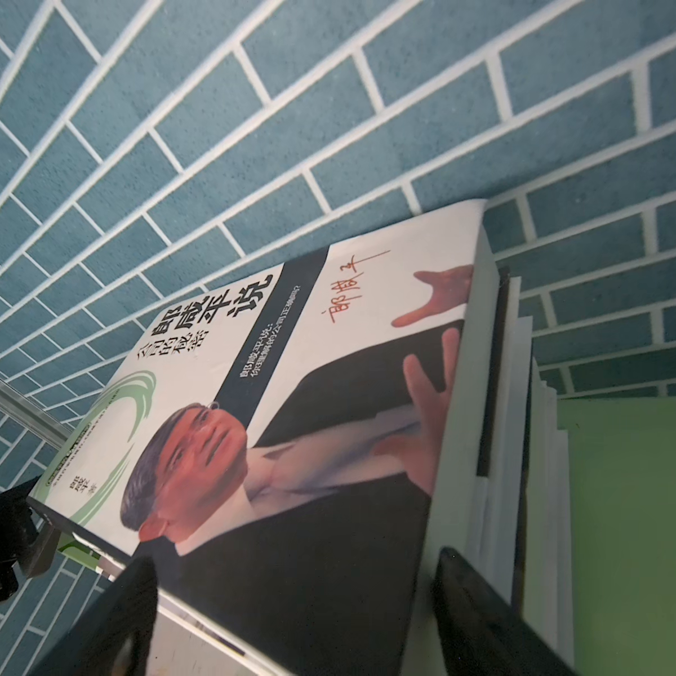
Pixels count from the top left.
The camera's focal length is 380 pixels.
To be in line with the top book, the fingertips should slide 1.3 centimeters to the left.
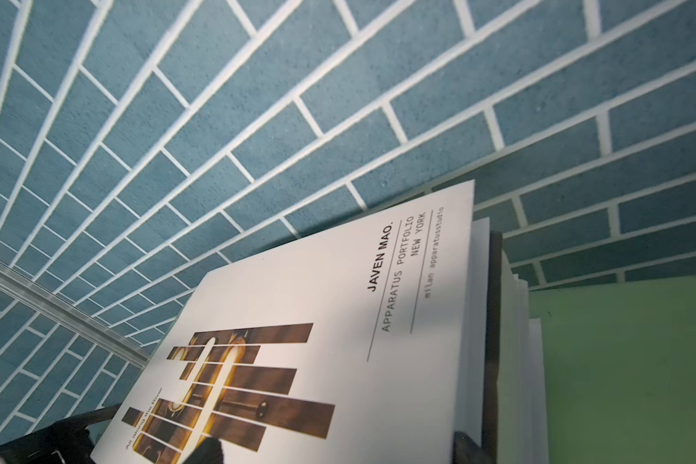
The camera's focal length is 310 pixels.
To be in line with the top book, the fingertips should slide 1.2 centimeters to the left.
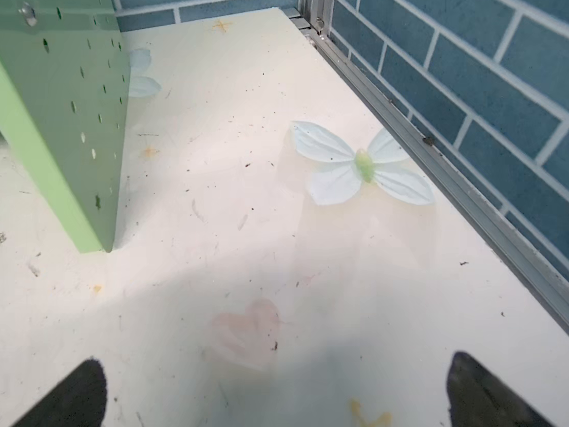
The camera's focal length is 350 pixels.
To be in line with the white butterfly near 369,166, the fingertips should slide 7.7 centimeters to the right.
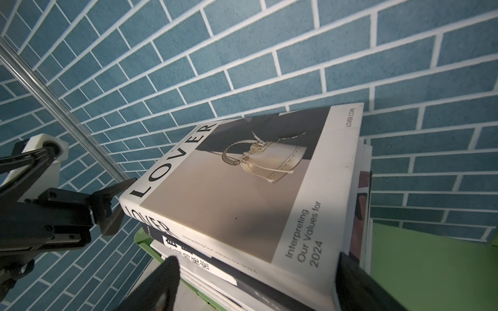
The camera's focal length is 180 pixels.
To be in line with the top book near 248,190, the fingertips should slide 0.3 centimeters to the left.
